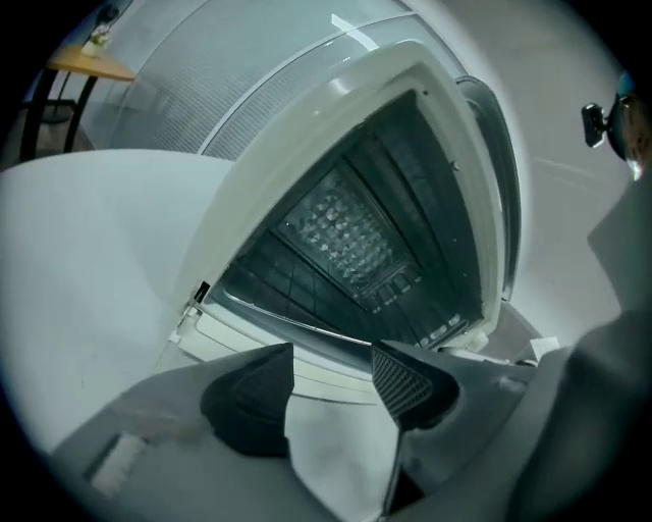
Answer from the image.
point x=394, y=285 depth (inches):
14.5
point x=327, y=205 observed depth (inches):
11.8
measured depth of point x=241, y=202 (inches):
2.8
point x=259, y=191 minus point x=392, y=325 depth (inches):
-10.0
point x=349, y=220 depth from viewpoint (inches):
12.7
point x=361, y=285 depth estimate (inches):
16.5
